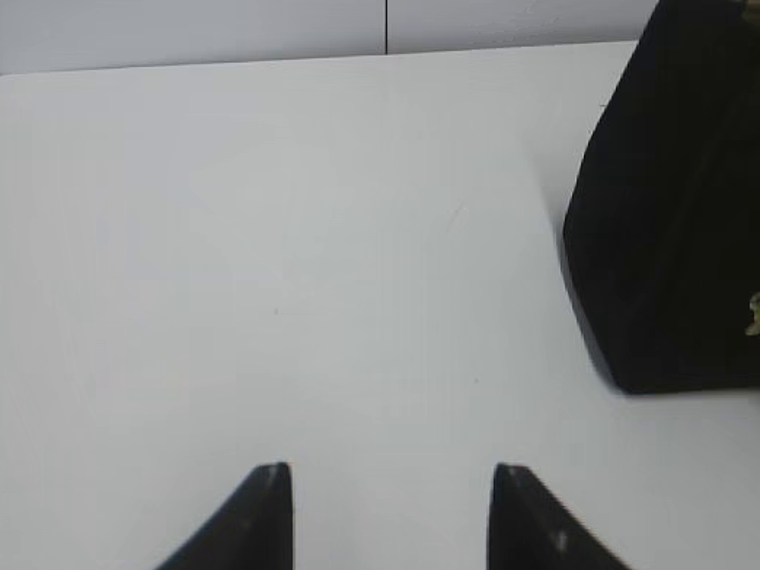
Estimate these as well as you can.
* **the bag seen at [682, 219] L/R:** right
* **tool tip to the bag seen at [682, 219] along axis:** 21.1 cm
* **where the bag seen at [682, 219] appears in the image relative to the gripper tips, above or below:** above
